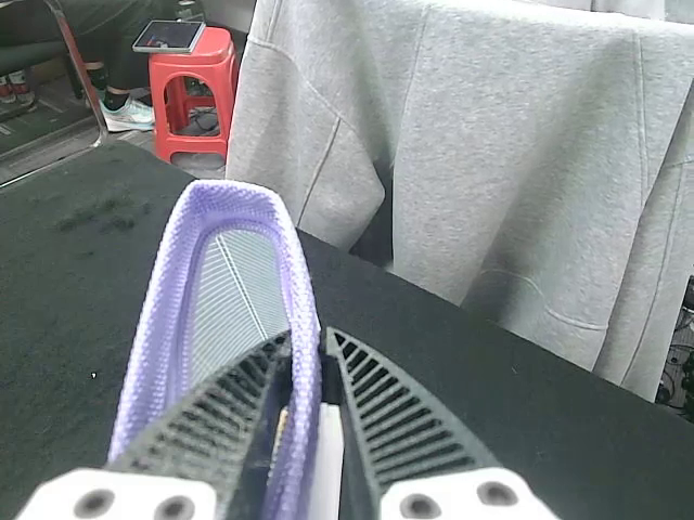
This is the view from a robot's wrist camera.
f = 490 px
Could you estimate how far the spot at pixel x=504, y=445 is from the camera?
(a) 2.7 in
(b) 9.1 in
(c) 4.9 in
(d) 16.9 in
(d) 16.9 in
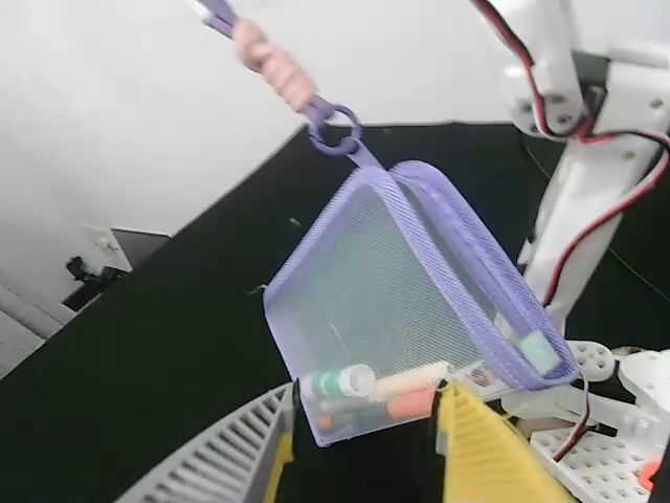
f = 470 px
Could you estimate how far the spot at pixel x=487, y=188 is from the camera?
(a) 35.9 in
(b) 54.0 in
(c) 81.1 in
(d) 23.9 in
(d) 23.9 in
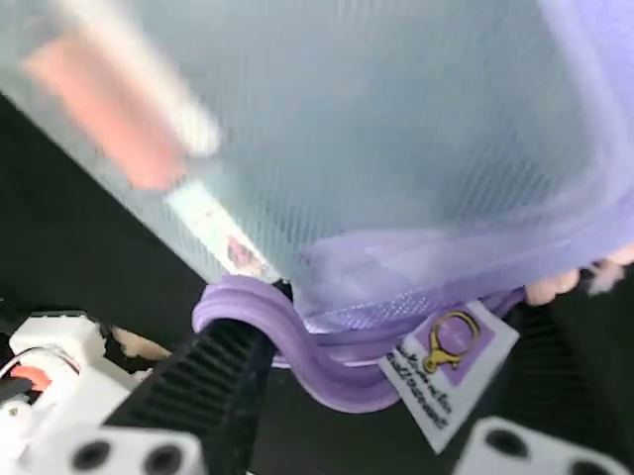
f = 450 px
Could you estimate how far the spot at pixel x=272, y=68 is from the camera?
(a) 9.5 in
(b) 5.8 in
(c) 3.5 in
(b) 5.8 in
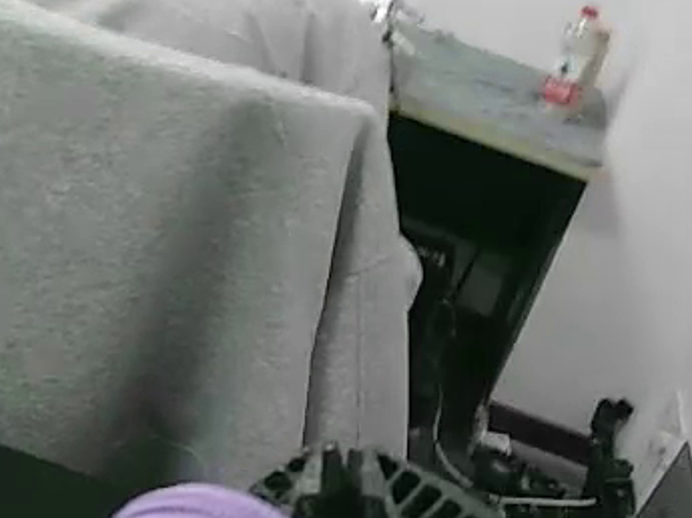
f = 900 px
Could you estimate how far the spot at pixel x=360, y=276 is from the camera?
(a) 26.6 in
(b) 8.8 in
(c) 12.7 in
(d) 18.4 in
(a) 26.6 in
